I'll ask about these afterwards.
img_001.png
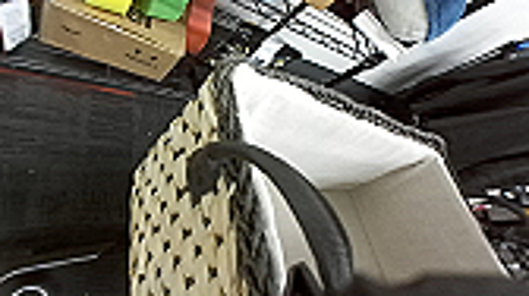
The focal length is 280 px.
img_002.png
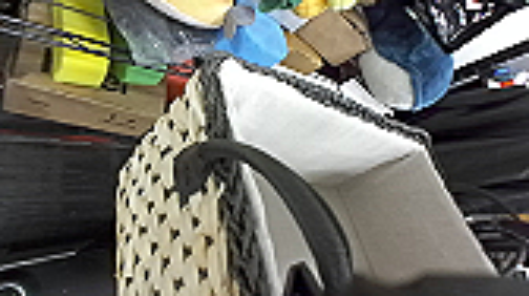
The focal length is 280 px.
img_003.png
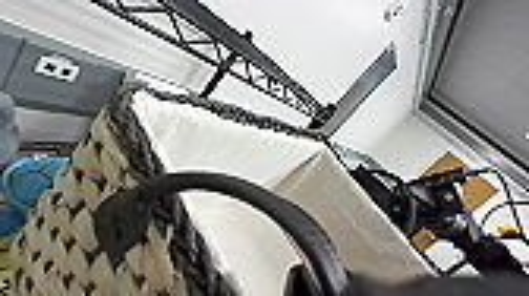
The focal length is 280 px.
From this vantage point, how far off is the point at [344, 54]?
132.3 centimetres
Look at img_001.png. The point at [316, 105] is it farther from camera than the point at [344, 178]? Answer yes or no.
No
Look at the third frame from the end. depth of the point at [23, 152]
70.2 centimetres
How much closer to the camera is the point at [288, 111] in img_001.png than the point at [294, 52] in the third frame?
77.4 centimetres
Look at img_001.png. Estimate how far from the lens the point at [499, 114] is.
119.3 centimetres
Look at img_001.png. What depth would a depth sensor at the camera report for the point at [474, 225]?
35.8 centimetres
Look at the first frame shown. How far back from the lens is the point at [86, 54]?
64.2 centimetres
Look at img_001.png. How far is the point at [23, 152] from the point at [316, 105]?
77.6 centimetres
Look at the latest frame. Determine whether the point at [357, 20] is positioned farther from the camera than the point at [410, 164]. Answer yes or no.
No
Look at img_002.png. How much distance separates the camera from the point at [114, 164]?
86.8 centimetres
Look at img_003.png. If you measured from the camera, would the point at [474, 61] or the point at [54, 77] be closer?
The point at [54, 77]
